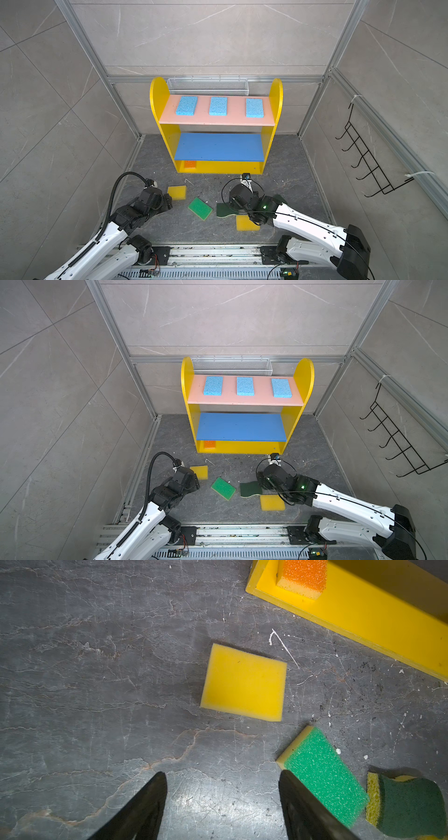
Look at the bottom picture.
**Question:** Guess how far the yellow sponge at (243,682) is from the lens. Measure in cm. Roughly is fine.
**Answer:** 19

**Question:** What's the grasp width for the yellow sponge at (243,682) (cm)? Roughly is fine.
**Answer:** 10

